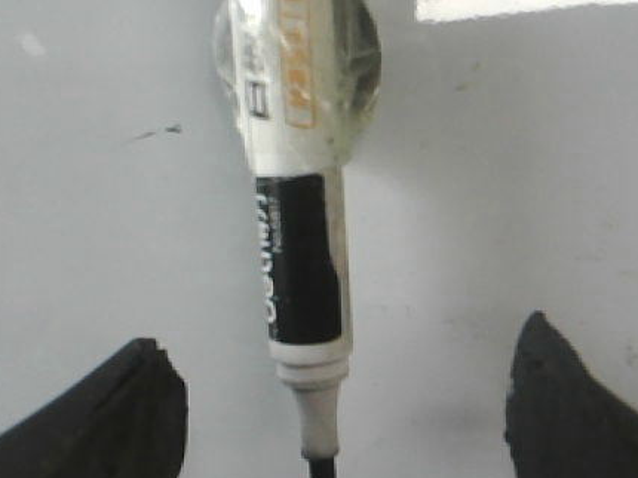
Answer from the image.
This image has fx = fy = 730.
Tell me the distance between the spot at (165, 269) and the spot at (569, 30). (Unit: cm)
I'd say 9.4 centimetres.
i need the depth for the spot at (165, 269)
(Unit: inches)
It's 6.1 inches away.
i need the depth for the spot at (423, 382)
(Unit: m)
0.158 metres.
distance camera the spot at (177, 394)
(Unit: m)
Looks like 0.121 metres.
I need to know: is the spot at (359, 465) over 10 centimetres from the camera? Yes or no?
Yes.
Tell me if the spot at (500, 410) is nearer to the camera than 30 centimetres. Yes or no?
Yes.
